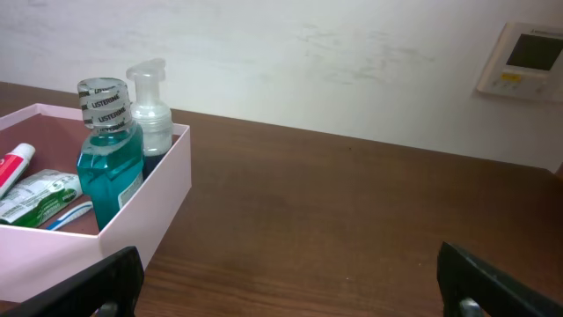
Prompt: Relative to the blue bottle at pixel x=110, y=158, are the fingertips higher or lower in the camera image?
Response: lower

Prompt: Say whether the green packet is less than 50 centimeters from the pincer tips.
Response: yes

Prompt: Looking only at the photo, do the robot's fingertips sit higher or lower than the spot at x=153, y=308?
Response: higher

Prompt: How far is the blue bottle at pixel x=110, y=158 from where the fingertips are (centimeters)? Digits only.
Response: 17.0

